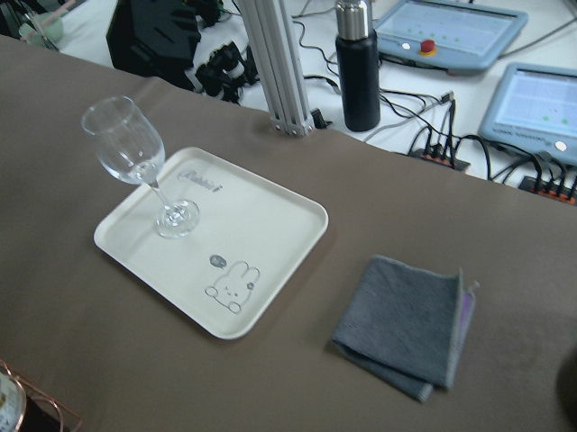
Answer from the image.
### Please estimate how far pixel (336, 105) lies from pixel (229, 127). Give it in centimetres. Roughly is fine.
25 cm

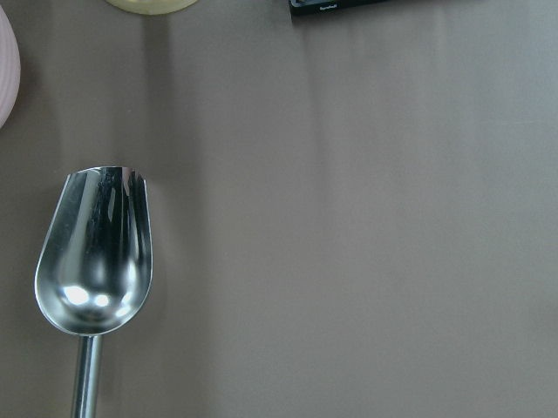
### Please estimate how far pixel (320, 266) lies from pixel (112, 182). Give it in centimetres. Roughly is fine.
20 cm

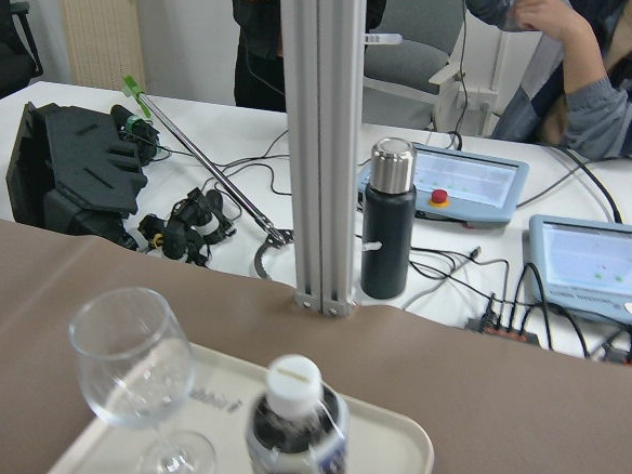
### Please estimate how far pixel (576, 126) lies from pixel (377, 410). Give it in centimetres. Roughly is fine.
71 cm

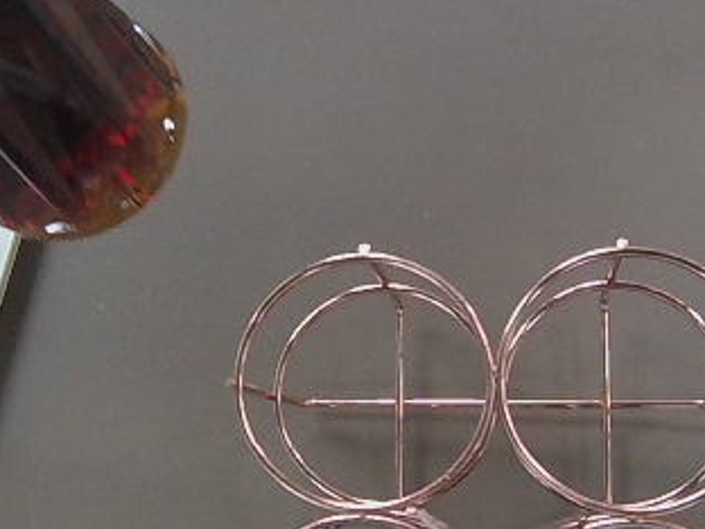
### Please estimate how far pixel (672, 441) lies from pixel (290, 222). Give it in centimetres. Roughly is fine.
20 cm

